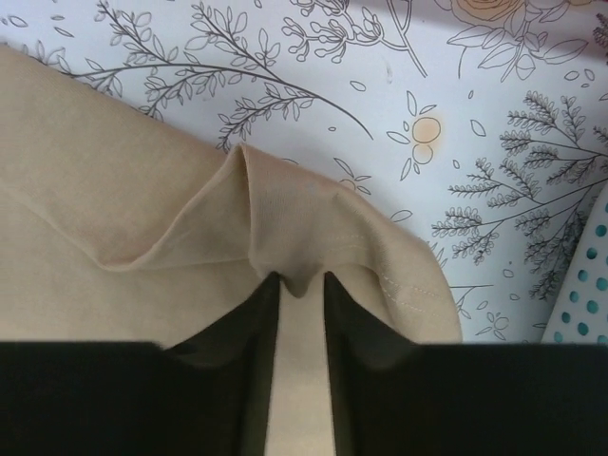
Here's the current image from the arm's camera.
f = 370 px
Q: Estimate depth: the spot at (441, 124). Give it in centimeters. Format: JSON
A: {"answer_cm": 15.9}
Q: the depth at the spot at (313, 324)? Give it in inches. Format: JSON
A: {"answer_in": 6.9}
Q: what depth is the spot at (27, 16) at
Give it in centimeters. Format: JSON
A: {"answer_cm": 12.5}
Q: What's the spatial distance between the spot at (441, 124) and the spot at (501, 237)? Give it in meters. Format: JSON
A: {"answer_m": 0.065}
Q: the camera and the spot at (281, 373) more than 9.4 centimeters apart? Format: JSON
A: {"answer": true}
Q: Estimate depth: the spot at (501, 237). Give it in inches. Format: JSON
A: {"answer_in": 7.1}
